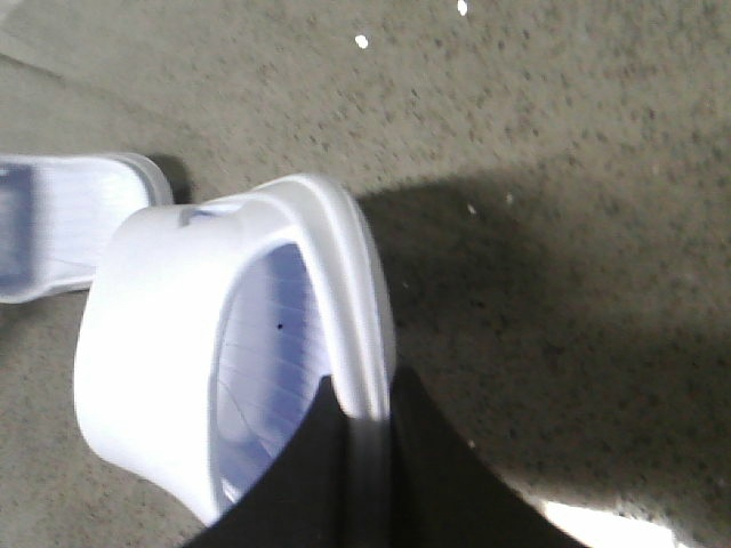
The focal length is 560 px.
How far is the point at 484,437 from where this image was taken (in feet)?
0.644

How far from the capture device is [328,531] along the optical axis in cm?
6.3

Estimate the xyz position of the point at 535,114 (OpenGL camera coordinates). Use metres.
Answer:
(0.061, 0.055, -0.209)

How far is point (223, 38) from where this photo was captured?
368 millimetres

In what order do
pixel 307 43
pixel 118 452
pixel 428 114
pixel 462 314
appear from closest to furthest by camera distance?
pixel 118 452, pixel 462 314, pixel 428 114, pixel 307 43

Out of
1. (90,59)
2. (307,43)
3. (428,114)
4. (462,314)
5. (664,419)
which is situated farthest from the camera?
(90,59)

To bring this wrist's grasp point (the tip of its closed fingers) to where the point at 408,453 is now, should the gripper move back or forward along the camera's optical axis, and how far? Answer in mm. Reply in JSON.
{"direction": "back", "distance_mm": 36}

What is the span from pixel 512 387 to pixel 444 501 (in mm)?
131

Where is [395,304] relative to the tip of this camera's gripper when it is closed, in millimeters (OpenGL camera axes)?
(10, 14, -116)

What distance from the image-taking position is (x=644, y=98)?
0.602 ft

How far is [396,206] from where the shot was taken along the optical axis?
0.244 metres

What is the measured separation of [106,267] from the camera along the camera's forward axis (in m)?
0.148

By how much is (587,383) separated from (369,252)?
0.329 ft

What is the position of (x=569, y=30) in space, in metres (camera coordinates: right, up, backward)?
(0.073, 0.085, -0.206)

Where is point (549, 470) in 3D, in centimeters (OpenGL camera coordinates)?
(5.8, -6.7, -18.0)

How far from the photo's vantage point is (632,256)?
176 mm

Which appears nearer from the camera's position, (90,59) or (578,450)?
(578,450)

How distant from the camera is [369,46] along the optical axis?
275mm

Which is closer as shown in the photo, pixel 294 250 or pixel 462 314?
pixel 294 250

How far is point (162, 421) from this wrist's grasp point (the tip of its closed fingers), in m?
0.048

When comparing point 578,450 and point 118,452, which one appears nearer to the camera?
point 118,452

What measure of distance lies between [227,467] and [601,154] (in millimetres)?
152

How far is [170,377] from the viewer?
4.92 inches

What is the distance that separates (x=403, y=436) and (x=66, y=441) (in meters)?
0.398

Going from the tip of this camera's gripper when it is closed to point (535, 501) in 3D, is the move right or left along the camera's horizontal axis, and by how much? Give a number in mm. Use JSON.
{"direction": "right", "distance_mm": 53}

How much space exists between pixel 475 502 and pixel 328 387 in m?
0.043

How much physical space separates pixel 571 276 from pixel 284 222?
110 millimetres
